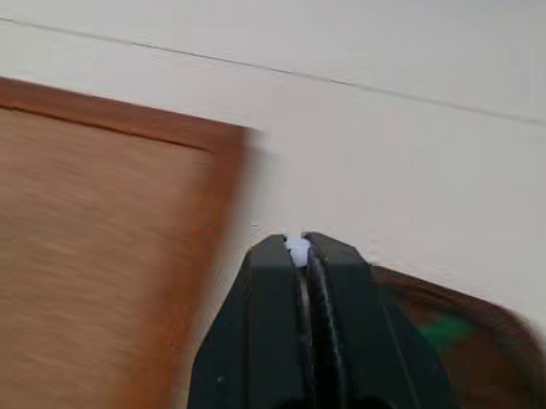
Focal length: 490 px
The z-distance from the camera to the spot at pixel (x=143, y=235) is 18 centimeters.
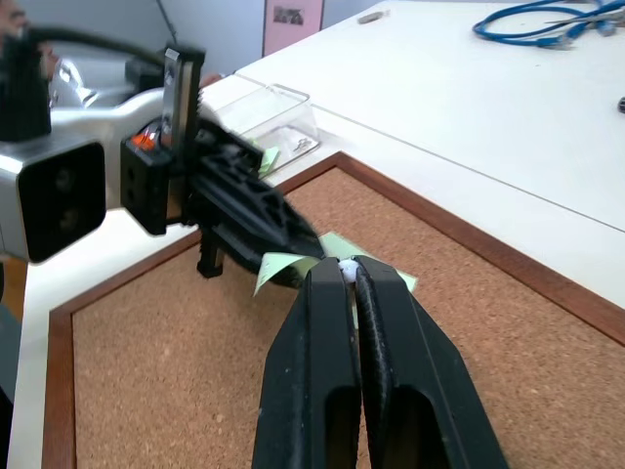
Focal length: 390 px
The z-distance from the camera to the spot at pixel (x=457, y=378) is 6 centimeters.
